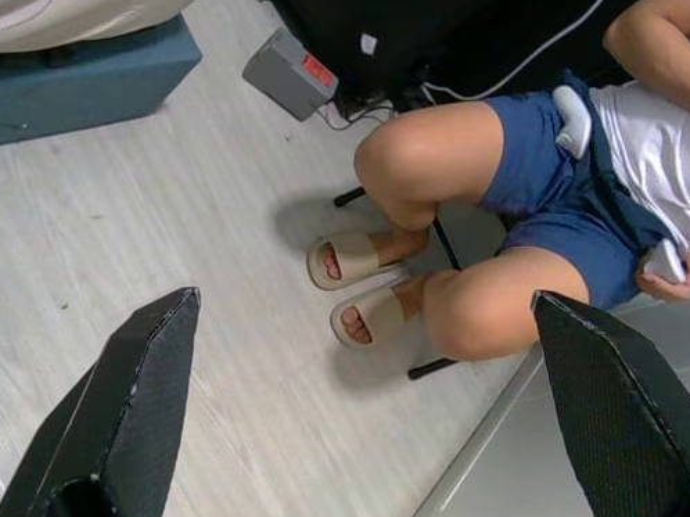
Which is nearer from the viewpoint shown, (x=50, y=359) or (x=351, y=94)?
(x=50, y=359)

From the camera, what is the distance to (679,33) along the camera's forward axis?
2.748 feet

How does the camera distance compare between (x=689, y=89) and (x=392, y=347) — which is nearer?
(x=689, y=89)

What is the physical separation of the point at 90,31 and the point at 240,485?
2.250ft

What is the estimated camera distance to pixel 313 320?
3.574 ft

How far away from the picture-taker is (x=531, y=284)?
79.0 cm

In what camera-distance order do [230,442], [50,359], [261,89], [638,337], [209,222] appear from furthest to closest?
[261,89] → [209,222] → [230,442] → [50,359] → [638,337]

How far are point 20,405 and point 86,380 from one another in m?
0.766

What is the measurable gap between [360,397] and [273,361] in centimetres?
20.5

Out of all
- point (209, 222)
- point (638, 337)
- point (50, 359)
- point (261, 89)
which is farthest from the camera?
point (261, 89)

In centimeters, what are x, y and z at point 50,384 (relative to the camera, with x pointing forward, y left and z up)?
(75.3, 40.2, -17.2)

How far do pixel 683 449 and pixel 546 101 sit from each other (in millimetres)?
917

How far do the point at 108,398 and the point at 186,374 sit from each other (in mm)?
30

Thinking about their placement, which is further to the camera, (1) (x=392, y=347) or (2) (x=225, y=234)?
(1) (x=392, y=347)

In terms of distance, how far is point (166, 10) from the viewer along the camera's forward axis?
70.8 cm

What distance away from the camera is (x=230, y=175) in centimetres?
107.9

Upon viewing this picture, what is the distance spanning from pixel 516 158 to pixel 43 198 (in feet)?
2.369

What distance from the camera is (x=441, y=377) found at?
126.8 centimetres

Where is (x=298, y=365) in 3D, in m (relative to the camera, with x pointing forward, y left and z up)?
(1.032, 0.086, -0.195)

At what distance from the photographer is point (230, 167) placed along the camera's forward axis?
108.5cm

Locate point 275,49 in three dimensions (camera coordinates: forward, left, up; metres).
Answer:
(1.103, 0.141, 0.421)

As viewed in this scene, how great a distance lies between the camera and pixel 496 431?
1181 mm

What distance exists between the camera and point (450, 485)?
108.2 centimetres
